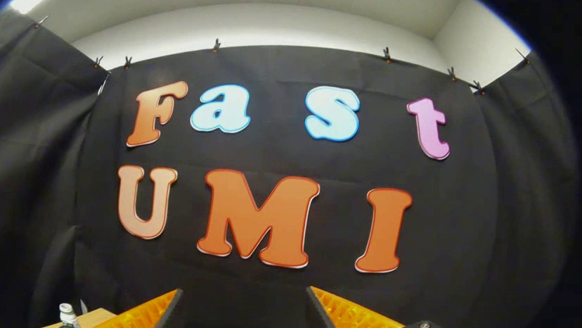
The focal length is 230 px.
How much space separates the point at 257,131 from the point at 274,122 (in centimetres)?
6.4

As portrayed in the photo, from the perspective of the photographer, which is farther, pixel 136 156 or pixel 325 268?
pixel 136 156

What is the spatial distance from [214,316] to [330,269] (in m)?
0.42

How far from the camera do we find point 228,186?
2.195ft

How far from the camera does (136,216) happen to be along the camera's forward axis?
0.68 metres

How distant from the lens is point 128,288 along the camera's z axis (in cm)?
59.3

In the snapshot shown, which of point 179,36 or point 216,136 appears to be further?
point 179,36

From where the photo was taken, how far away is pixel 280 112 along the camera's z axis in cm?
72.8

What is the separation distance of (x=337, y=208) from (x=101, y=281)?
1.01 m

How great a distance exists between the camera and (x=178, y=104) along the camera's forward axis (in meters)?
0.78

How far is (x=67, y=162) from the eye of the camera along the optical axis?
69.7cm

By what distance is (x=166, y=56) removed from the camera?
0.88 m

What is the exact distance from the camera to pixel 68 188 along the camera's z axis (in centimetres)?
68.3

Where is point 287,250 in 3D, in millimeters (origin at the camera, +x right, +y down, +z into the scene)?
(-2, 278, 608)

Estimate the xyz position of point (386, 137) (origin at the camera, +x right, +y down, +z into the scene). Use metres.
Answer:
(0.303, -0.103, 0.686)

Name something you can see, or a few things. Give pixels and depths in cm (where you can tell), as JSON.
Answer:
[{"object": "booth wall", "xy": [279, 301], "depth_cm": 56.6}, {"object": "small bottle", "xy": [68, 315]}]

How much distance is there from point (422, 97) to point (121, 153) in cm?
119.8
